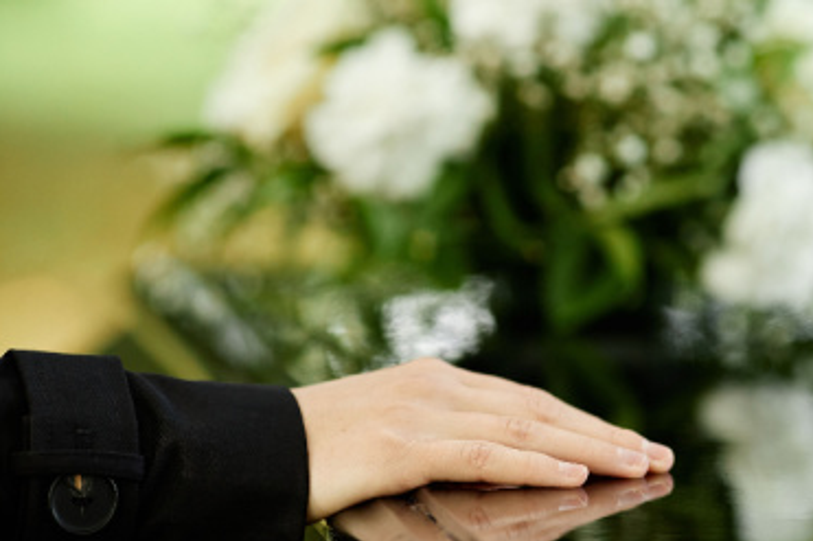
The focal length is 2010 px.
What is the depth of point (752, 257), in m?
1.26
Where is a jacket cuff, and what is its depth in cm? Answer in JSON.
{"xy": [218, 489], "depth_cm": 87.4}
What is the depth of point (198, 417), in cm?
89.5
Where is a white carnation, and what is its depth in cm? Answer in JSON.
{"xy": [395, 117], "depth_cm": 125.0}
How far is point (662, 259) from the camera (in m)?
1.32
